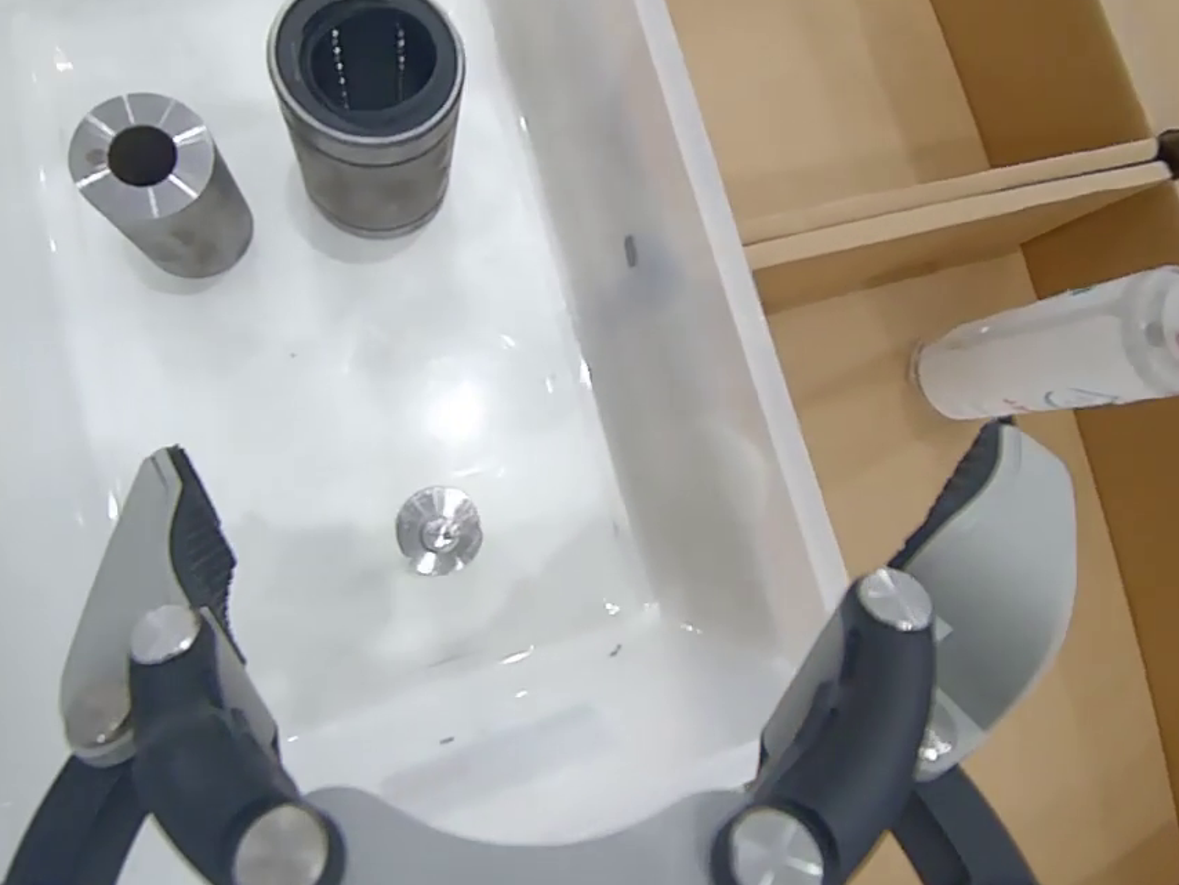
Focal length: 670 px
Input: Edge to edge, how wide is the small disc (centimetres)?
Output: 3.0 centimetres
Input: Could you estimate how far the small disc is from the camera (centimetres)?
Output: 23.5 centimetres
Input: Find the depth of the steel sleeve. I need it in centimetres.
Output: 18.1 centimetres
Input: Give me the depth of the white bottle. I need it in centimetres.
Output: 18.8 centimetres
